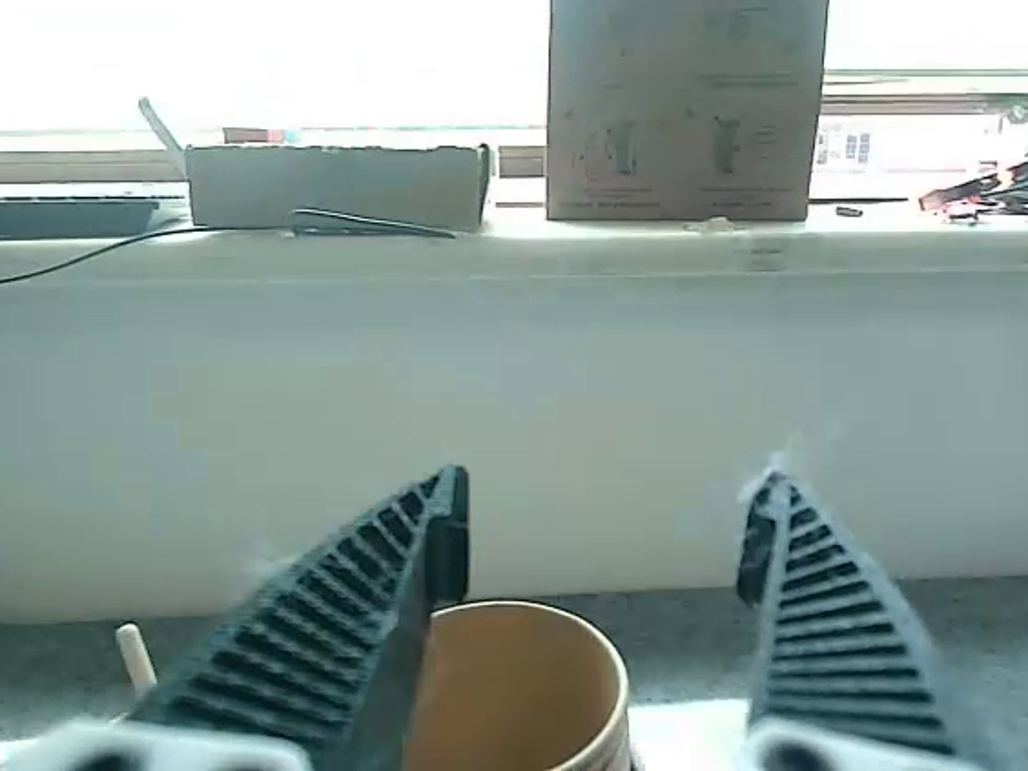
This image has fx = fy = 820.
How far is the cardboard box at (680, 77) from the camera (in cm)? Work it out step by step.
Real size ≈ 18.3 cm
Opposite edges: (549, 77), (821, 77)
Size in pixels = 821 − 549 = 272 px
Distance = focal length × real size / size in pixels = 820 × 18.3 / 272 = 55.2 cm
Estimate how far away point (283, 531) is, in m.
0.586
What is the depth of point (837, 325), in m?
0.569
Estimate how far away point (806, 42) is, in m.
0.549
